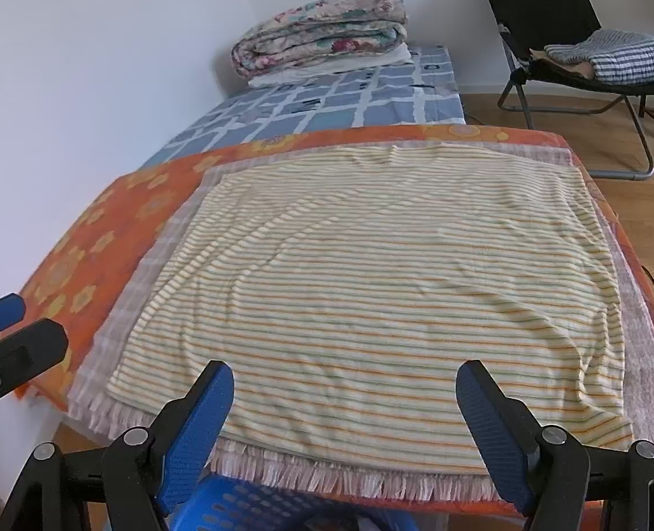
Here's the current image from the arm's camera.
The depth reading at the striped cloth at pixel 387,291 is 33.8 centimeters.
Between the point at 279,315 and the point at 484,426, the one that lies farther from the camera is the point at 279,315.
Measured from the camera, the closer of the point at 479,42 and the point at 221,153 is the point at 221,153.
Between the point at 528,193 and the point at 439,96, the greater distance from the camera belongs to the point at 439,96.
